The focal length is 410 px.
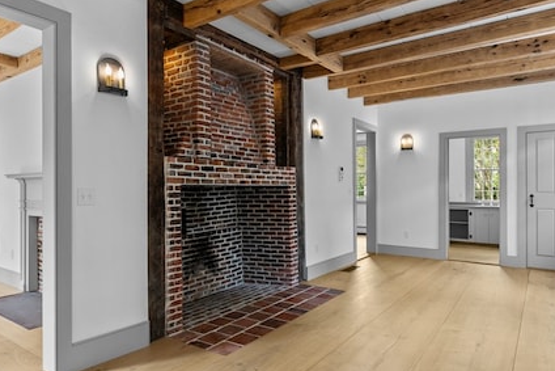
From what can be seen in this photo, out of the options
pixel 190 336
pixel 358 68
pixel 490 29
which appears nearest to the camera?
pixel 190 336

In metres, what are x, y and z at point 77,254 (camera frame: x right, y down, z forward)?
(-1.37, 0.47, 2.77)

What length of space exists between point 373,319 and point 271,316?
3.13 ft

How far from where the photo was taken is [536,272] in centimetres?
594

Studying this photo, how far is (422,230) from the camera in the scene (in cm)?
700

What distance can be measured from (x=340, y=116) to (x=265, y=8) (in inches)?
113

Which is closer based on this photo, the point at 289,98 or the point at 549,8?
the point at 549,8

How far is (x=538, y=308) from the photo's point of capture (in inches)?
166

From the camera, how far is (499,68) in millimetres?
5341

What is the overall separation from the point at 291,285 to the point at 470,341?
2243 mm

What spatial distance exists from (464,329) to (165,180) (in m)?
2.85

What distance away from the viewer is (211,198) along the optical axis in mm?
5005

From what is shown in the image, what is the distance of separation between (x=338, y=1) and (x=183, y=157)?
1911mm

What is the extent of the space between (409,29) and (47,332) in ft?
12.8

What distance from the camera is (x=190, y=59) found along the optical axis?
12.6 ft

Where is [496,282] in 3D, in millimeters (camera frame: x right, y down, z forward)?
(2759, 1214, 5272)

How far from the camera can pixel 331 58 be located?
4.76 meters

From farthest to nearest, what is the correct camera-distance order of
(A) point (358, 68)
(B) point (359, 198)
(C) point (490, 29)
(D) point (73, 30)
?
(B) point (359, 198), (A) point (358, 68), (C) point (490, 29), (D) point (73, 30)

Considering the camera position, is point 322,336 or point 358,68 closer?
point 322,336

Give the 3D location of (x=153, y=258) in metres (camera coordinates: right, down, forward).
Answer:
(-1.00, 0.59, 3.28)

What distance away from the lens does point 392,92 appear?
6.30m

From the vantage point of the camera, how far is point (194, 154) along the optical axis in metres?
3.81

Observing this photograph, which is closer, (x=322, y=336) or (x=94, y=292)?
(x=94, y=292)
